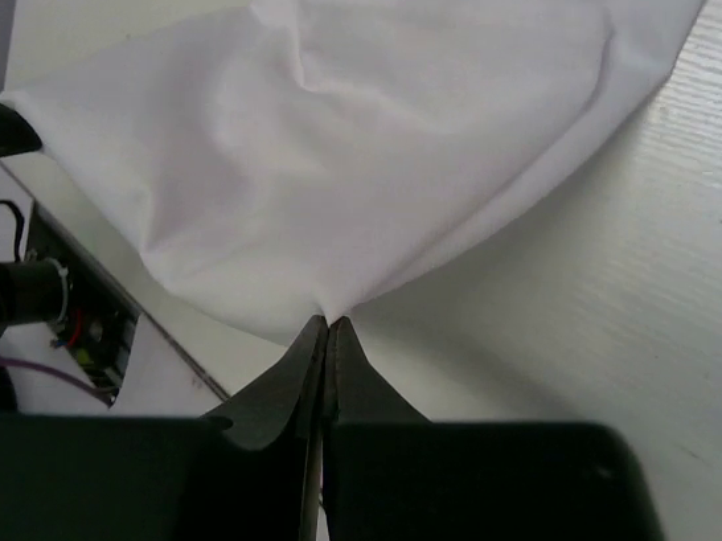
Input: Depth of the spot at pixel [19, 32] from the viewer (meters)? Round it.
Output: around 0.58 meters
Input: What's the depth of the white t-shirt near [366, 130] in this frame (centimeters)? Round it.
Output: around 25 centimeters
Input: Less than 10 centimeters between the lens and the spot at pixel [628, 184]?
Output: no
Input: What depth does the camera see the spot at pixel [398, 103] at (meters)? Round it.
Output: around 0.25 meters
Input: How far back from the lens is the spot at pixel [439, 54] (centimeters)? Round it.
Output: around 25 centimeters
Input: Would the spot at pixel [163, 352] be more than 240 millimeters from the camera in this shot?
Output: yes
